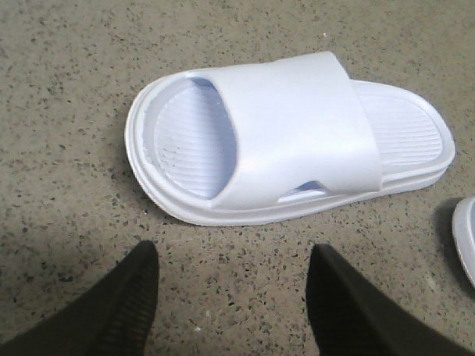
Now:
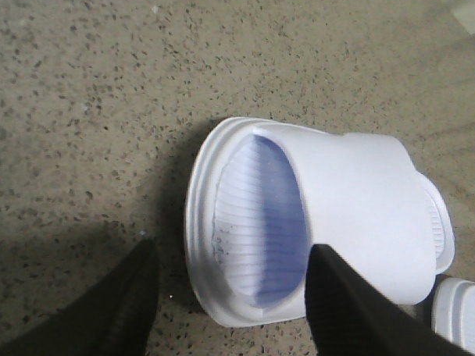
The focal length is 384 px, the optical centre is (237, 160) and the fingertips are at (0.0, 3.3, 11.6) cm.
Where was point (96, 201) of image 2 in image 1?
[68, 150]
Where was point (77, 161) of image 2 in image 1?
[49, 126]
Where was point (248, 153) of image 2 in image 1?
[190, 95]
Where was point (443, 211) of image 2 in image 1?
[436, 116]
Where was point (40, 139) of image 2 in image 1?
[18, 115]
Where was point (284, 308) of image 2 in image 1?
[225, 195]
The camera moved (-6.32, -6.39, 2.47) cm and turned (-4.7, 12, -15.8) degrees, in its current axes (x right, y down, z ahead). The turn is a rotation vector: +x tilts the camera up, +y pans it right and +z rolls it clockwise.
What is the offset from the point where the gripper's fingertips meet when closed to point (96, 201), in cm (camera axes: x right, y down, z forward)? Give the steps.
Match in image 1: (68, 150)
Lens distortion: small
With the camera's turn undone = (68, 150) rotated by (4.7, -12, 15.8) degrees = (-26, 51)
Disparity in y = 51 - 201 = -150 px
Pixels from centre = 51 - 160 = -109 px
Depth = (focal length * move down - pixels from centre * move ahead) / disparity = (384 * (-6.39) - (-109) * 2.47) / (-150) = (-2453.76 - (-269.23)) / (-150) = -2184.53 / (-150) = 14.6 cm
Right of the camera = (x - centre x) * depth / focal length = (96 - 237) * 14.6 / 384 = -5.4 cm
Down from the camera = (y - centre y) * depth / focal length = (201 - 160) * 14.6 / 384 = 1.6 cm
Offset = (right, down, depth) - fingertips = (-5.4, 1.6, 14.6) - (0.0, 3.3, 11.6) = (-5.4, -1.7, 3.0) cm
Would closing now pinch that exact spot? no
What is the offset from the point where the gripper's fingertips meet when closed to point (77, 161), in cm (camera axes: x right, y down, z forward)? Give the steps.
Match in image 1: (49, 126)
Lens distortion: small
With the camera's turn undone = (49, 126) rotated by (4.7, -12, 15.8) degrees = (-43, 17)
Disparity in y = 17 - 161 = -144 px
Pixels from centre = 17 - 160 = -143 px
Depth = (focal length * move down - pixels from centre * move ahead) / disparity = (384 * (-6.39) - (-143) * 2.47) / (-144) = (-2453.76 - (-353.21)) / (-144) = -2100.55 / (-144) = 14.6 cm
Right of the camera = (x - centre x) * depth / focal length = (77 - 237) * 14.6 / 384 = -6.1 cm
Down from the camera = (y - centre y) * depth / focal length = (161 - 160) * 14.6 / 384 = 0.0 cm
Offset = (right, down, depth) - fingertips = (-6.1, 0.0, 14.6) - (0.0, 3.3, 11.6) = (-6.1, -3.3, 3.0) cm
Would closing now pinch that exact spot? no
